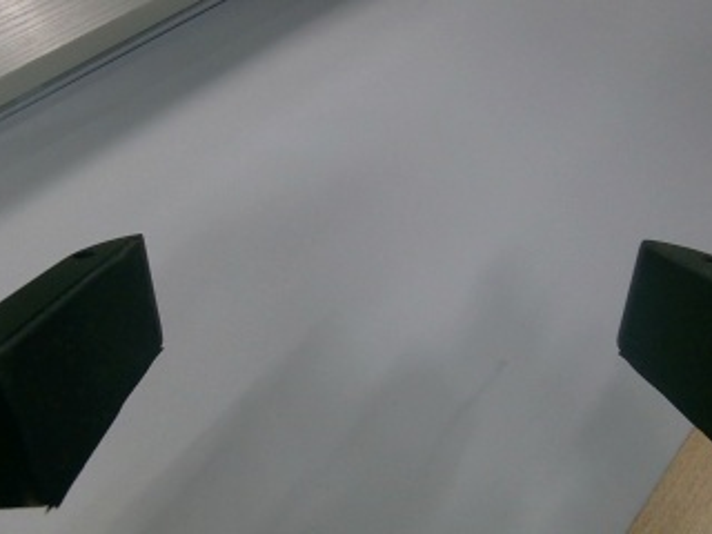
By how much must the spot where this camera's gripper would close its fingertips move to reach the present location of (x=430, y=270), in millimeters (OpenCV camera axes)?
(13, -1, 37)

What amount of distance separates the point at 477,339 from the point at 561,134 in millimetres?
91

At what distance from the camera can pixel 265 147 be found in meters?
0.17

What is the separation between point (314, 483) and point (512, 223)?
0.324 feet

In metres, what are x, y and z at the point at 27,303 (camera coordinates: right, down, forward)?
(-0.047, 0.005, 0.068)

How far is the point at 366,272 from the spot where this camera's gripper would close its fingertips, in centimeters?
3.7

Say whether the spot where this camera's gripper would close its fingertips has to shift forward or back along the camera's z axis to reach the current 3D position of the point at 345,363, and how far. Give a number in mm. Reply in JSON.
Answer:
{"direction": "forward", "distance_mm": 21}

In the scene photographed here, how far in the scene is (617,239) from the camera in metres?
0.15

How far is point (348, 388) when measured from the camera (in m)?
0.13

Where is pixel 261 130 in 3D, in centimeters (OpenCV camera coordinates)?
(-3.5, -5.1, 18.0)

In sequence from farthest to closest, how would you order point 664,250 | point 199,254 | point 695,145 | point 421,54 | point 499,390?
point 421,54 > point 695,145 > point 199,254 > point 499,390 > point 664,250

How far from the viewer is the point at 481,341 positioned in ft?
0.45

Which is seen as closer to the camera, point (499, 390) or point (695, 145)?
point (499, 390)

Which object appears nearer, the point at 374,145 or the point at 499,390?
the point at 499,390

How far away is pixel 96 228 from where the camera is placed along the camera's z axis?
157 mm

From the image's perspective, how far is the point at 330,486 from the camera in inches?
4.60

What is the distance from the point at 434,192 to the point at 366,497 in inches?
3.83

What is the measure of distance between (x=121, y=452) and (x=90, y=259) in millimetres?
64

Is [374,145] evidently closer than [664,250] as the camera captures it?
No

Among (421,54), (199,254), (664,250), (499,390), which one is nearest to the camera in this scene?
(664,250)

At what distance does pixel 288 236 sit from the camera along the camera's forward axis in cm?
15.5

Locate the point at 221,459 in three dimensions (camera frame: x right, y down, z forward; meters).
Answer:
(-0.034, 0.048, 0.120)

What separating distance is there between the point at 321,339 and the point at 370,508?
0.148ft

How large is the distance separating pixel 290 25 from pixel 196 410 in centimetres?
16.9

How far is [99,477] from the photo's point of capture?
0.388 ft

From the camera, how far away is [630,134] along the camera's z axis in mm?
178

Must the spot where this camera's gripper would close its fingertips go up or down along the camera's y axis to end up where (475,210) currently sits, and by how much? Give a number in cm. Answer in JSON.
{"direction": "up", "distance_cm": 2.1}
